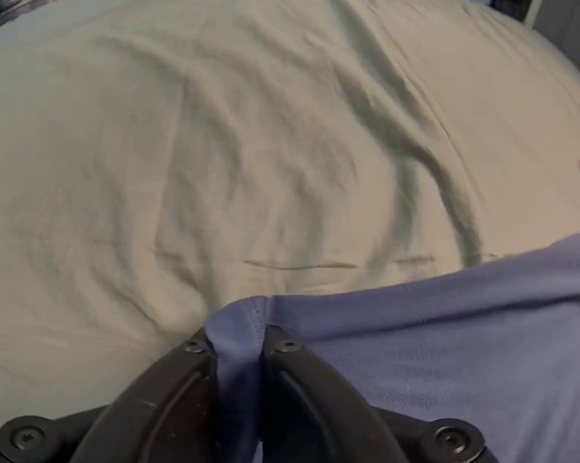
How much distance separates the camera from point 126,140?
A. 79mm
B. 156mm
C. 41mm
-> B. 156mm
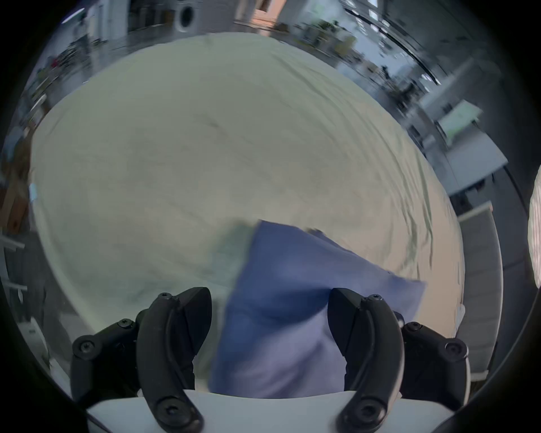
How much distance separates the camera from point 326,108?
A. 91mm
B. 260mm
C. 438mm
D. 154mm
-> B. 260mm
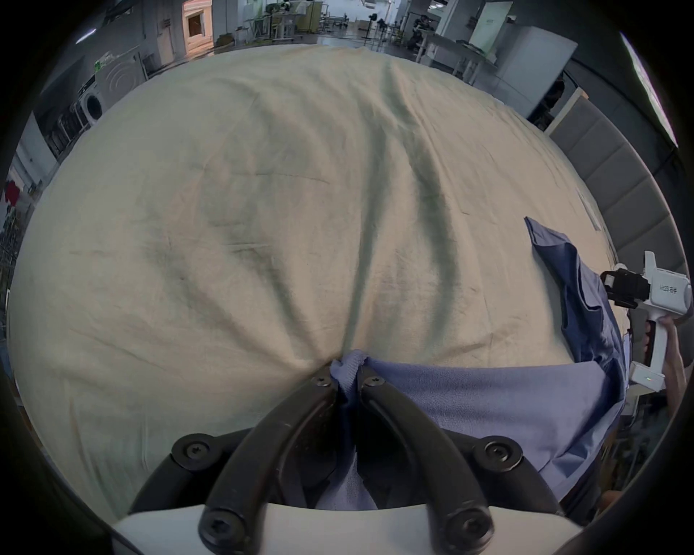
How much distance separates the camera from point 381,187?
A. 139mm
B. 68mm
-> A. 139mm
